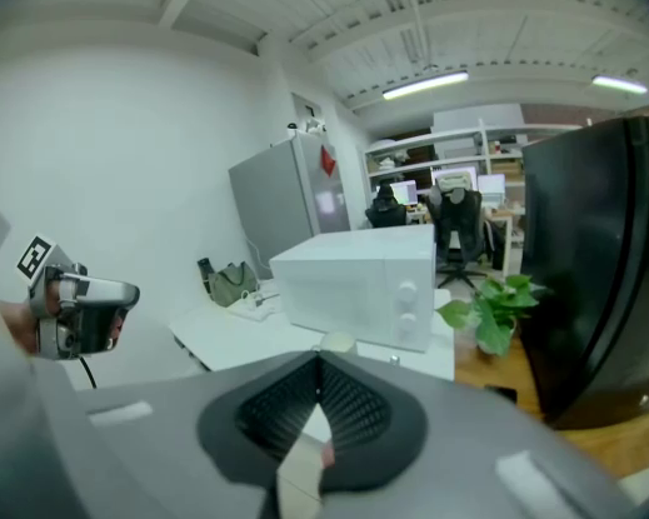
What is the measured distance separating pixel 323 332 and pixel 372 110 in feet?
13.648

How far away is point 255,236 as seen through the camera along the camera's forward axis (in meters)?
1.156

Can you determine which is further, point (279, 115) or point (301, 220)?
point (279, 115)

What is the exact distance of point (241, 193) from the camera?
3.520ft

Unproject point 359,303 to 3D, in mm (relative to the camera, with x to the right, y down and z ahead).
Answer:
(86, 107, 452)

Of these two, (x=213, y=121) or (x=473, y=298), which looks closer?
(x=473, y=298)

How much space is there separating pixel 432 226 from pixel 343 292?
34.4cm

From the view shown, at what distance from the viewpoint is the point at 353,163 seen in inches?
106.82

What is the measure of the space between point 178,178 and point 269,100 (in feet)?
3.762

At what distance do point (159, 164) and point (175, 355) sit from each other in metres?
1.051

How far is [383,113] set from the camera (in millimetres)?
3052

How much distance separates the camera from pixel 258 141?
1295mm

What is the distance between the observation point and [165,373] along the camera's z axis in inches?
28.73

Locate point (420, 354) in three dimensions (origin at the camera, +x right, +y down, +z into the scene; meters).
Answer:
(0.239, 0.233, 0.410)

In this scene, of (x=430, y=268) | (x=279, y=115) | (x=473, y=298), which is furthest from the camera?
(x=279, y=115)

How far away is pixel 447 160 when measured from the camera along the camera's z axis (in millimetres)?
2452

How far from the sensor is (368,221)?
2754 mm

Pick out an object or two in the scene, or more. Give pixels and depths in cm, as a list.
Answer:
- cup [339, 343]: 40.2 cm
